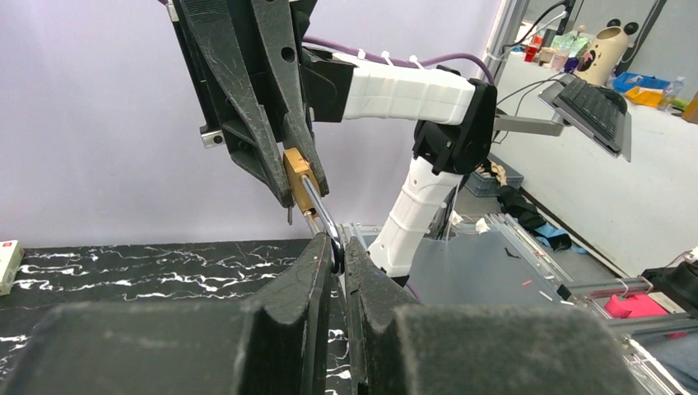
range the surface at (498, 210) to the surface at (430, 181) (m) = 2.31
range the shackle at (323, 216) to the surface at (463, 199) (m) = 2.65
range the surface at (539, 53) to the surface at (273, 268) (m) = 3.07
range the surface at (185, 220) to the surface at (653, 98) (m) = 2.49
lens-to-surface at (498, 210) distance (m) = 2.58
